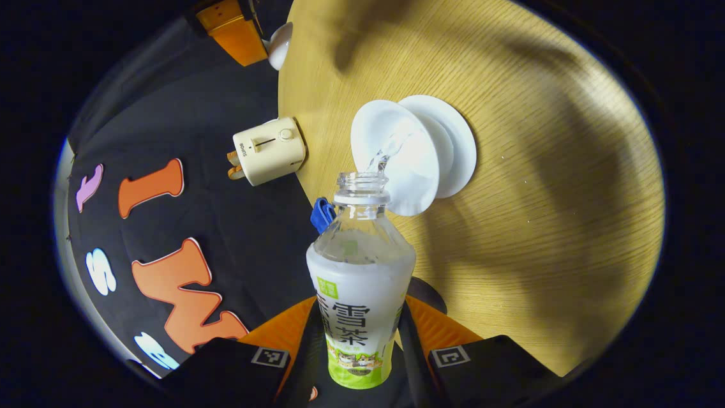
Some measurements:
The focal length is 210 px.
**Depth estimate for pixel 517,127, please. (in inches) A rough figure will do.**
3 inches.

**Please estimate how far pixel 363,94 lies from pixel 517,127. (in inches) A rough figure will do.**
Roughly 6 inches in a straight line.

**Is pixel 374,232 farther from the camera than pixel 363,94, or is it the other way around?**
The farther one is pixel 363,94.

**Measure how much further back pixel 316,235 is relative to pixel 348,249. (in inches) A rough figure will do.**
by 19 inches

